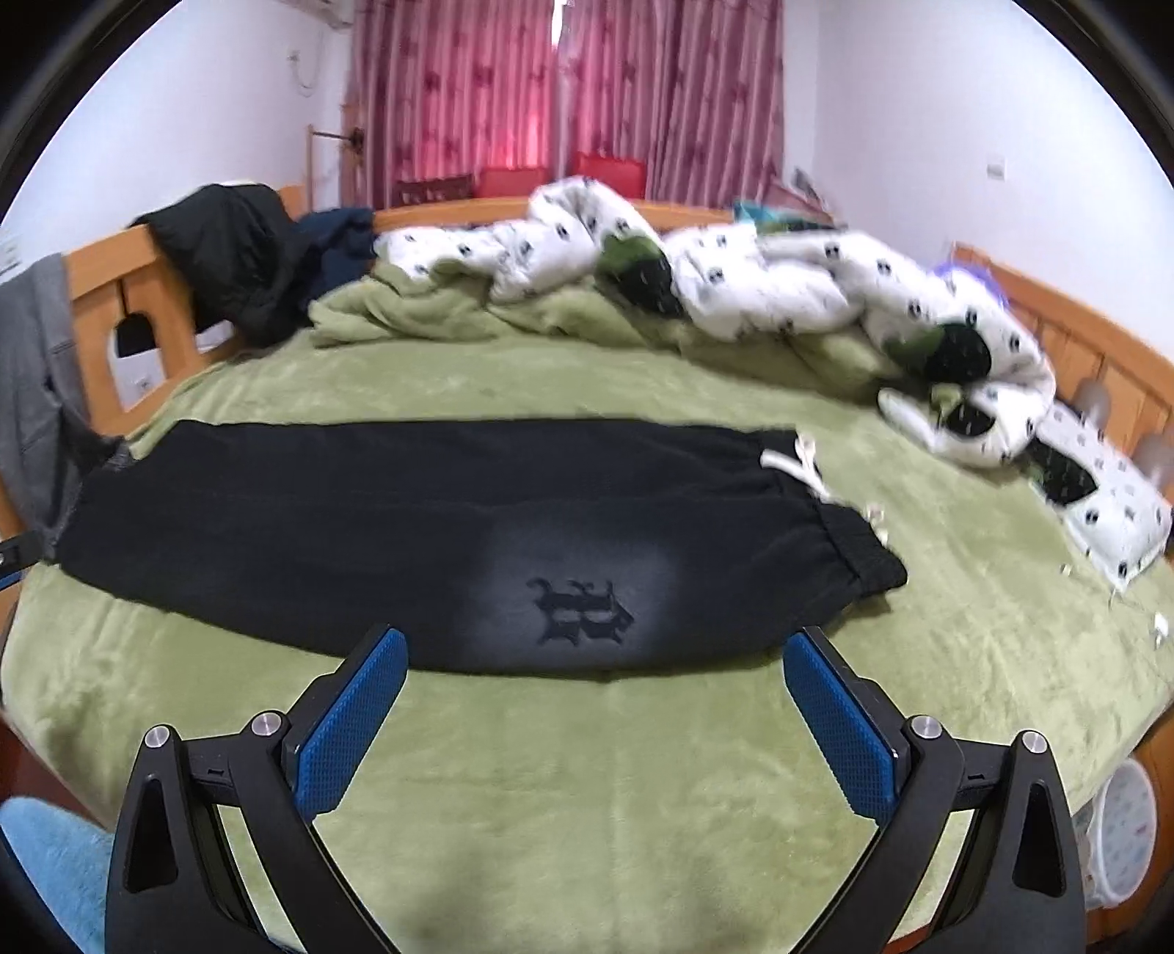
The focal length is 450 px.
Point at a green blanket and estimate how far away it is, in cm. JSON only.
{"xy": [670, 813], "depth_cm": 21.1}
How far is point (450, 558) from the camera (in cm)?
32.3
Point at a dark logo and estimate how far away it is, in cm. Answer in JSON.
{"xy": [577, 614], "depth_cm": 30.1}
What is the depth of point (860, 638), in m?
0.31
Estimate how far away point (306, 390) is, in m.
0.63
